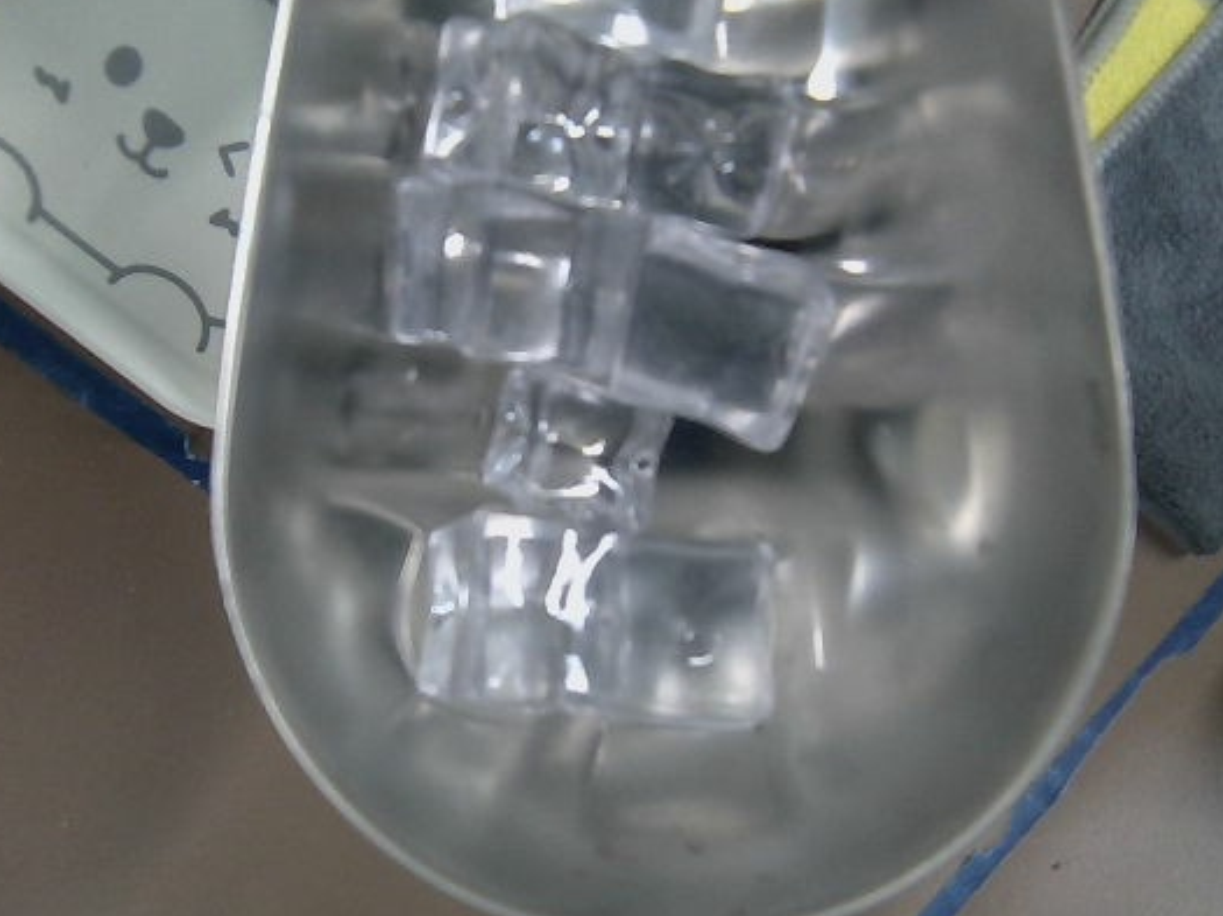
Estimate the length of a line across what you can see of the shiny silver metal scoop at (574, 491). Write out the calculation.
True size ≈ 12.2 cm
Edge pixels: (215, 491), (1130, 491)
Apparent size = 1130 - 215 = 915 px
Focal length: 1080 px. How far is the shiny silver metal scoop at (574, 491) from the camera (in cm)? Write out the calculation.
Depth = focal length · true size / apparent size = 1080 · 12.2 / 915 = 14.4 cm
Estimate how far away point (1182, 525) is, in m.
0.314
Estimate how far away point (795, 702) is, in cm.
15.2
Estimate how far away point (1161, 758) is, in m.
0.340
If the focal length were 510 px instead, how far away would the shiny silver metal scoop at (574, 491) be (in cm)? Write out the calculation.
Depth = focal length · true size / apparent size = 510 · 12.2 / 915 = 6.8 cm
